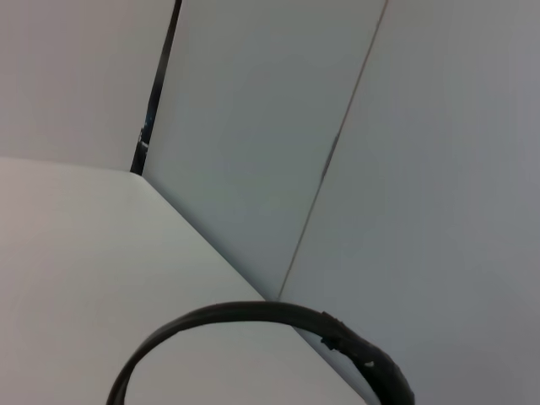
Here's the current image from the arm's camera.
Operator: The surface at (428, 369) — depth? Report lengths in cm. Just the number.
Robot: 43.5
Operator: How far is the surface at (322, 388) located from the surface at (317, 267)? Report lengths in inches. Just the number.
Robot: 4.9
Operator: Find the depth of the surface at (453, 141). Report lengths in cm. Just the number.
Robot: 42.5
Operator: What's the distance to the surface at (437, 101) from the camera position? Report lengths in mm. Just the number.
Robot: 437
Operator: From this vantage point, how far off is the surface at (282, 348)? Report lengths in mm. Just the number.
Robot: 500
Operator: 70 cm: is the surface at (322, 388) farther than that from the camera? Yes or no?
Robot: no
